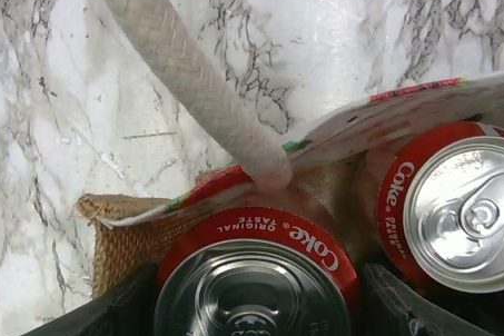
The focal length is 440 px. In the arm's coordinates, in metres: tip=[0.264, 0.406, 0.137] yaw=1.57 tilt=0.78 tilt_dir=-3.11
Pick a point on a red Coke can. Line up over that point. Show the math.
Red Coke can: pixel (252, 333)
Going straight down, the gripper lands at: (261, 271)
Offset right in the image ≈ -0.001 m
Offset up in the image ≈ -0.009 m
Image right, in the arm's axes = (cos(yaw), sin(yaw)) = (cos(1.57), sin(1.57)) = (0.001, 1.000)
Image up, in the arm's axes = (-sin(yaw), cos(yaw)) = (-1.000, 0.001)
Move = offset right · image right + offset up · image up = -0.001 · (0.001, 1.000) + (-0.009) · (-1.000, 0.001) = (0.009, -0.001) m
Goal = tip + move = (0.264, 0.406) + (0.009, -0.001) = (0.273, 0.405) m
Distance to move = √(0.009² + (-0.001)²) = 0.009 m
Lined up before moving (within 0.02 m)? 0.009 < 0.02, so yes
